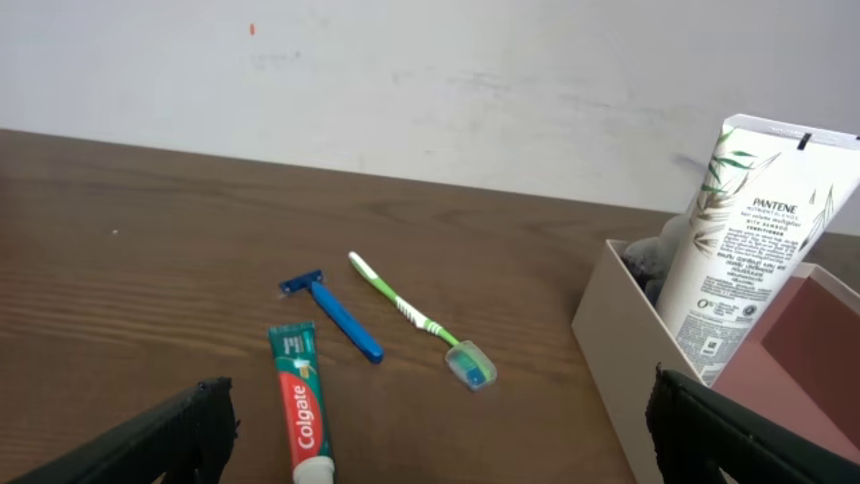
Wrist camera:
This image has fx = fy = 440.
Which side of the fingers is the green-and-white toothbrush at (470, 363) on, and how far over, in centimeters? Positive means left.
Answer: -2.7
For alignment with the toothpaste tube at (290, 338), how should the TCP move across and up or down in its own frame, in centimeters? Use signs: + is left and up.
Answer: (10.4, -13.0)
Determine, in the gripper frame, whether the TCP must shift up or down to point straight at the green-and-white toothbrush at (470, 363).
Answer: down
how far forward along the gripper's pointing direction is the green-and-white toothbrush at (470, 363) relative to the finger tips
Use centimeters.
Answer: 17.7
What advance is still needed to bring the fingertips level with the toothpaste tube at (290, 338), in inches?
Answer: 7.3
